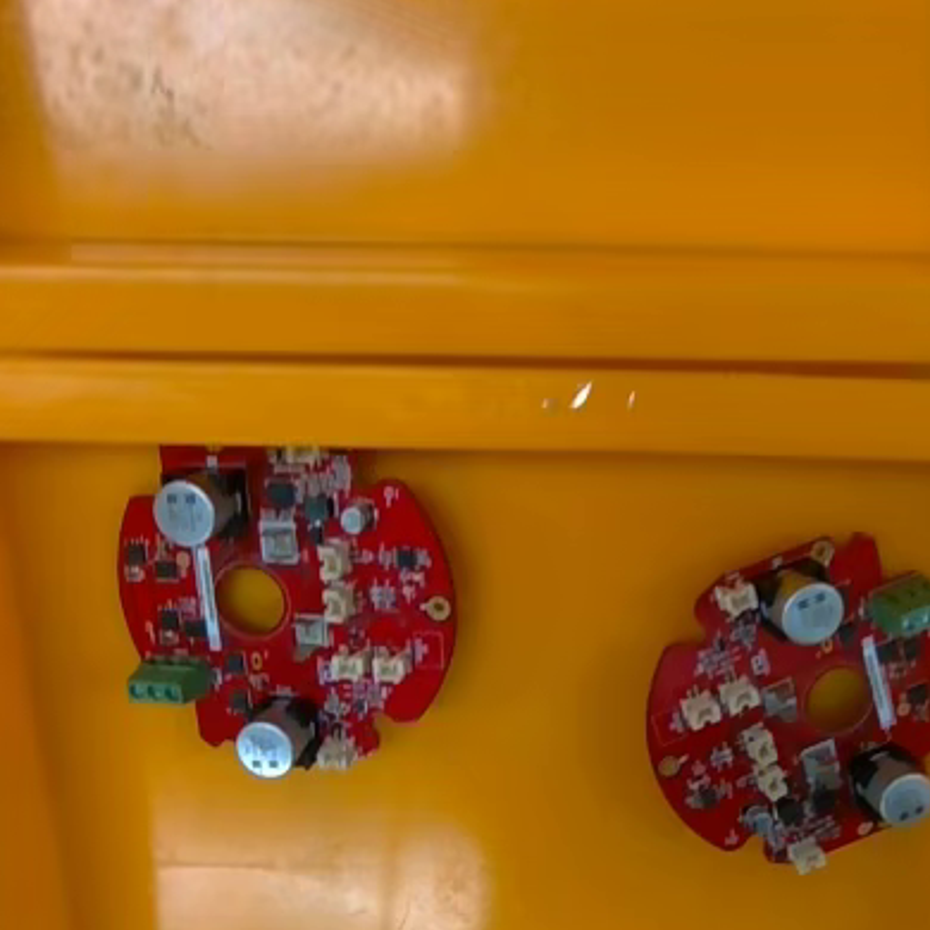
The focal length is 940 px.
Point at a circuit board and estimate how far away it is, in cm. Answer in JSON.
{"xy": [733, 738], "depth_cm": 25.1}
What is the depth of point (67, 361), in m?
0.168
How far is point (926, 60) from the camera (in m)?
0.211
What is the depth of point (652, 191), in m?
0.219
